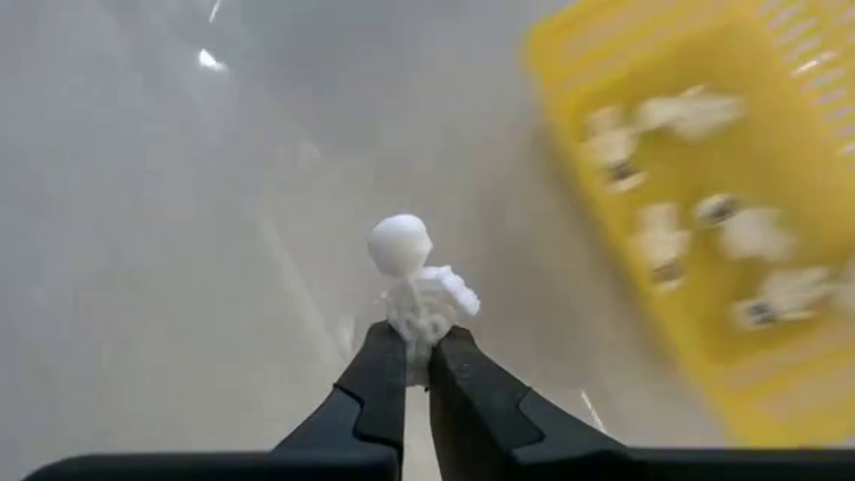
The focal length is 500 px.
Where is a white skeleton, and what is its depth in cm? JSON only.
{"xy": [795, 289], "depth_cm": 18.3}
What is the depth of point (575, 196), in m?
0.210
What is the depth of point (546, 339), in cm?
20.9
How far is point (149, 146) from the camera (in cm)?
24.3
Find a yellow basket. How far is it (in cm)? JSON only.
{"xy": [622, 52], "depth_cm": 18.5}
